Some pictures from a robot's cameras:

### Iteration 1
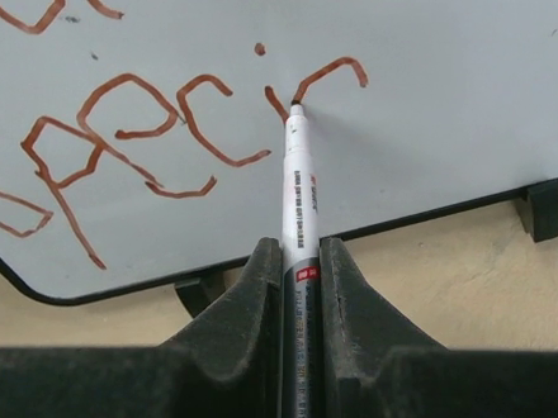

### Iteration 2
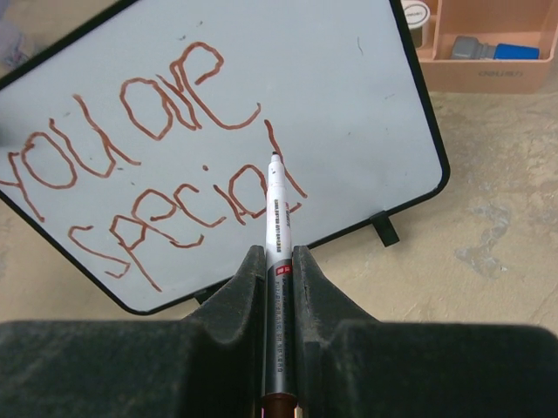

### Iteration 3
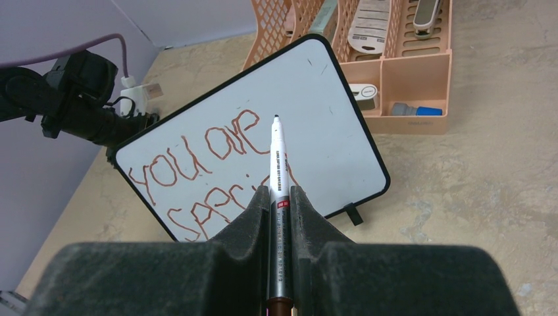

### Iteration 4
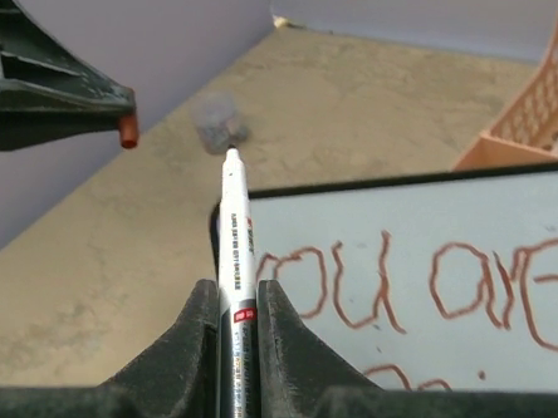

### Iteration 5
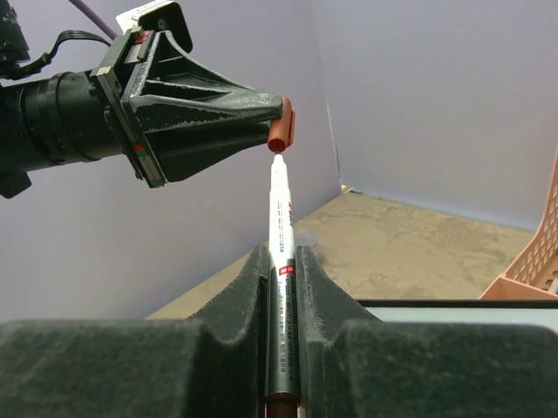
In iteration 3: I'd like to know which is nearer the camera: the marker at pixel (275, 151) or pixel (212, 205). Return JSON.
{"result": "marker at pixel (275, 151)"}

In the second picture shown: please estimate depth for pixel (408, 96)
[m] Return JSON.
{"result_m": 0.243}

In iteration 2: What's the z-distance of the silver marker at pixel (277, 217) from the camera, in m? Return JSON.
{"result_m": 0.157}

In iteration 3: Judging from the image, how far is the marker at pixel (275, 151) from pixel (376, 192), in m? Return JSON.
{"result_m": 0.231}

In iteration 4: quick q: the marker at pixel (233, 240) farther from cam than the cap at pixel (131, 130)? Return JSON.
{"result": false}

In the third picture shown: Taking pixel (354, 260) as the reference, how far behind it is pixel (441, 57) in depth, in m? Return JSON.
{"result_m": 0.320}

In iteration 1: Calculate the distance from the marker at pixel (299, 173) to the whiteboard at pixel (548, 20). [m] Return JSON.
{"result_m": 0.097}

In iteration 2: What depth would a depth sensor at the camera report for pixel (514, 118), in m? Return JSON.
{"result_m": 0.308}

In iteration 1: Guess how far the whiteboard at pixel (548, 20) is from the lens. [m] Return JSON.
{"result_m": 0.172}

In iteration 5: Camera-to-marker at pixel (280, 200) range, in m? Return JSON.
{"result_m": 0.163}

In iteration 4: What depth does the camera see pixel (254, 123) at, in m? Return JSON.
{"result_m": 0.710}

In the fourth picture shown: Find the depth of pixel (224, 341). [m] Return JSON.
{"result_m": 0.118}

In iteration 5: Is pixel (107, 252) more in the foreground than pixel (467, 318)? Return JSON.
{"result": false}

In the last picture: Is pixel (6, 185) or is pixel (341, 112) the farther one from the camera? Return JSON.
{"result": "pixel (341, 112)"}

